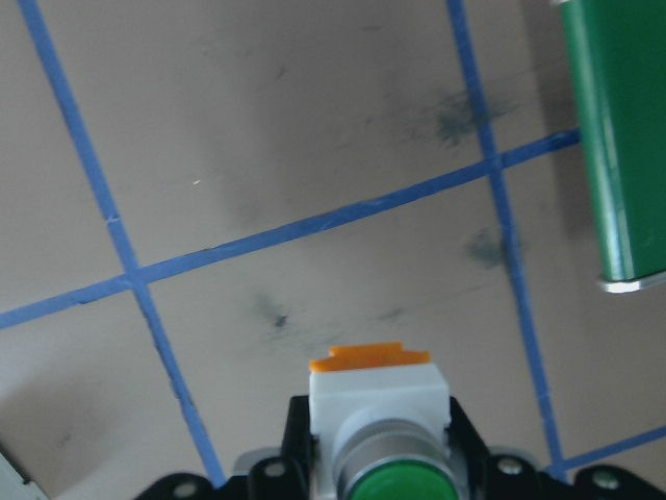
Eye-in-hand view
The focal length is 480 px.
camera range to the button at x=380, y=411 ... 12.8 cm
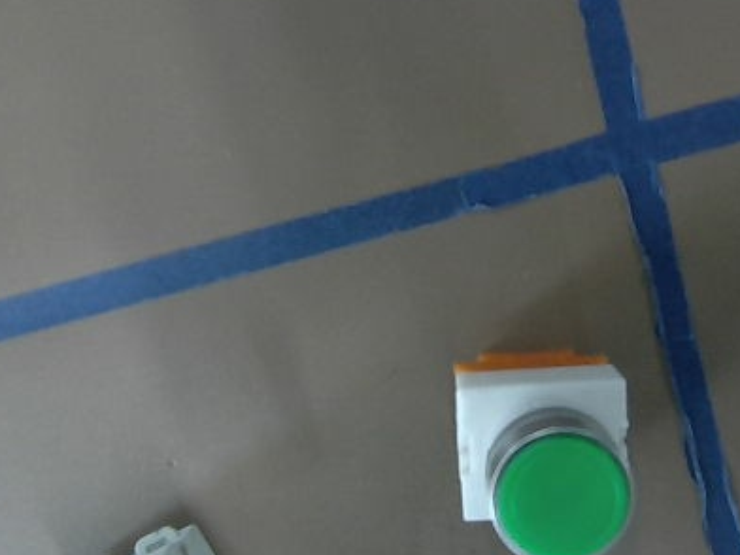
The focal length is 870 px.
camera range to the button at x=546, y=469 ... 15.6 cm
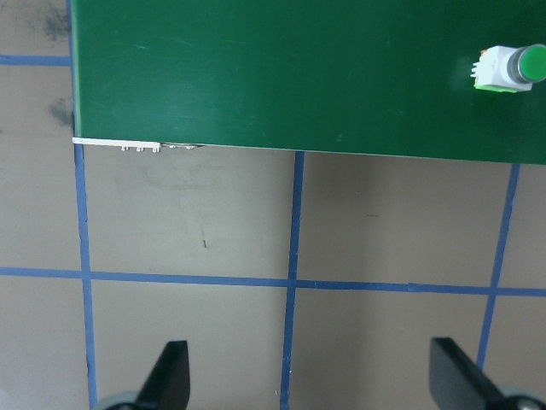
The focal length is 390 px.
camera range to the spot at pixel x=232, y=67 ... 34.6 cm
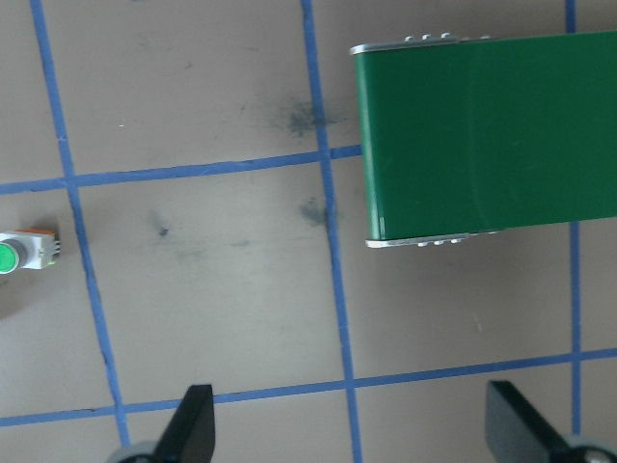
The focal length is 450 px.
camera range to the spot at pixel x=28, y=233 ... 40.5 cm
